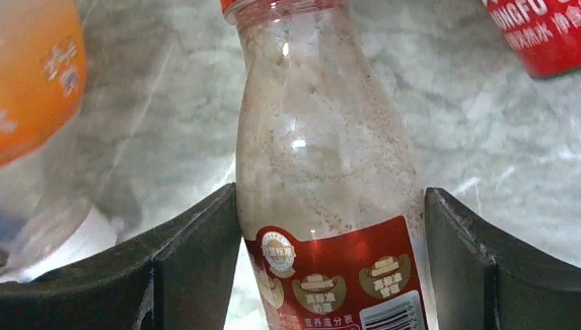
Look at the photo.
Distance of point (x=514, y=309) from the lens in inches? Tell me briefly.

I'd say 2.5 in.

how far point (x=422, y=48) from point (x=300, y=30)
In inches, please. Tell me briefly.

roughly 2.3 in

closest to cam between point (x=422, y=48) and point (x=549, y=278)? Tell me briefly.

It's point (x=549, y=278).

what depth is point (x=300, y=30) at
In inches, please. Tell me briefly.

4.9 in, roughly.

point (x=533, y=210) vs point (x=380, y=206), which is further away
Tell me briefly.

It's point (x=533, y=210).

